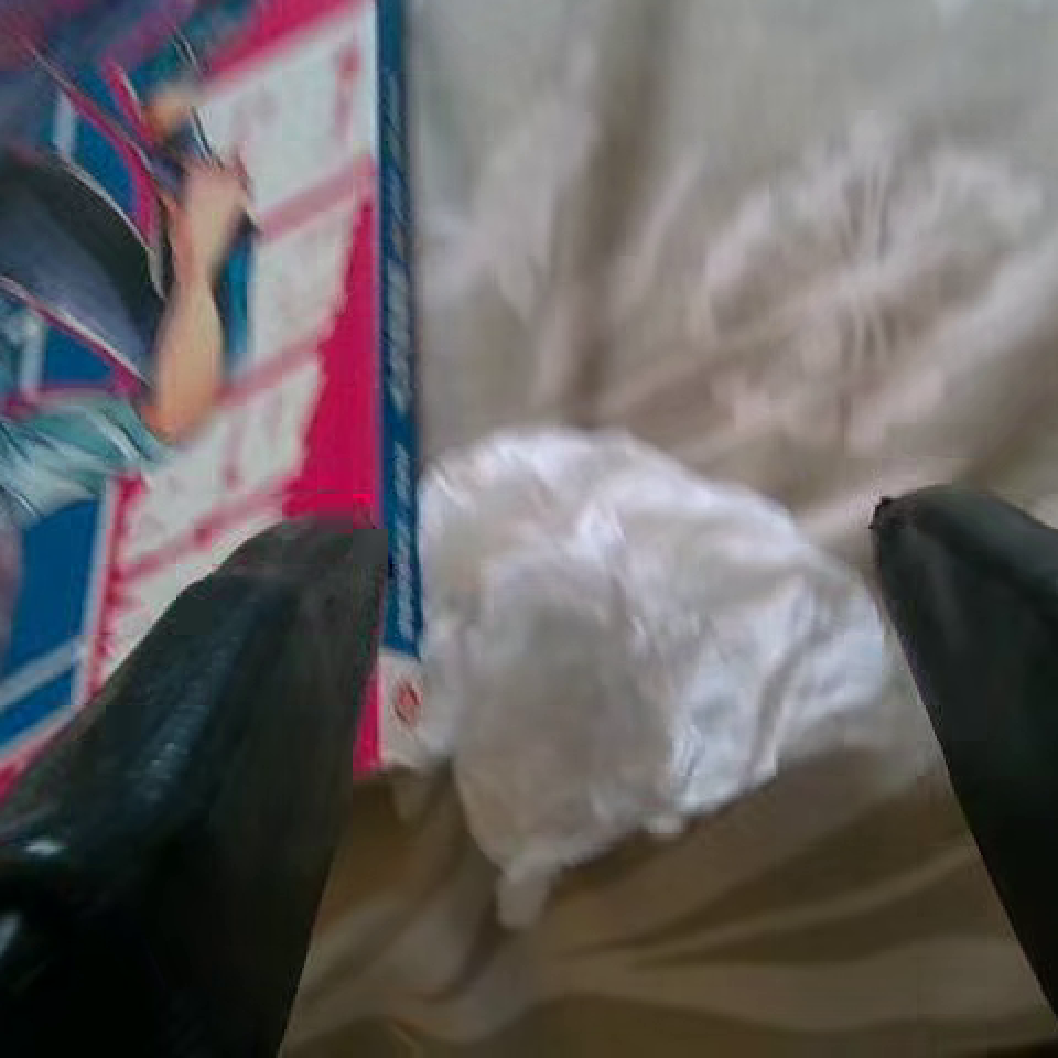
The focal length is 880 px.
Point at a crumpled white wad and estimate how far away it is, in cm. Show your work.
Position in the image: (624, 631)
Endpoints: (509, 432), (716, 809)
Span in the image = √((716 - 509)² + (809 - 432)²) = 430 px
Actual span ≈ 6.0 cm
Depth = focal length · actual span / span in the image = 880 · 6.0 / 430 = 12.3 cm
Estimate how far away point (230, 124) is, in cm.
16.9
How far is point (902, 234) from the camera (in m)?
0.14
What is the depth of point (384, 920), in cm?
13.3
